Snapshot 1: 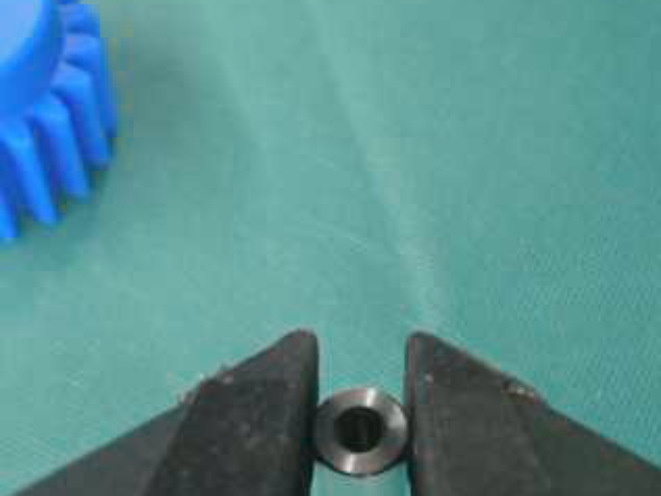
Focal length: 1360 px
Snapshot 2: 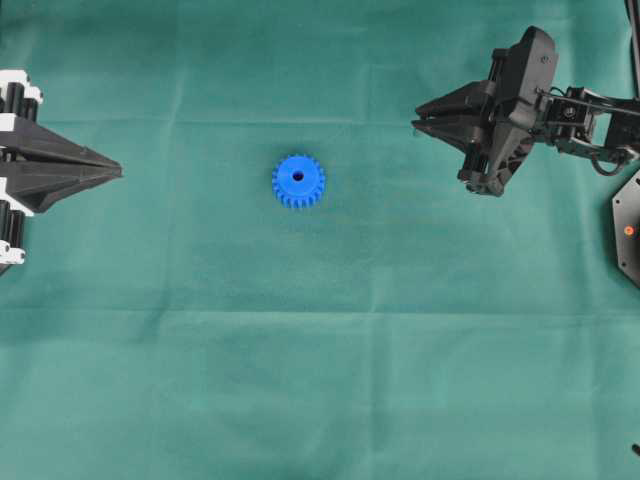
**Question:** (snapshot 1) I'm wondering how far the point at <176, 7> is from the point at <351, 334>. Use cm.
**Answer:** approx. 10.0 cm

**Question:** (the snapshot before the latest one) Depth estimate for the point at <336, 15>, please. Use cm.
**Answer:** approx. 33.3 cm

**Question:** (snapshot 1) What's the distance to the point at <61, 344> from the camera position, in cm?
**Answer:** approx. 28.4 cm

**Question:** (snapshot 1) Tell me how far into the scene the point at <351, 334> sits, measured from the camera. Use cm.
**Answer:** approx. 28.5 cm

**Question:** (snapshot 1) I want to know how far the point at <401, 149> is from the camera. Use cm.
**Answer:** approx. 31.1 cm

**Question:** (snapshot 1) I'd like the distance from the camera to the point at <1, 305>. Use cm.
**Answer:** approx. 28.9 cm

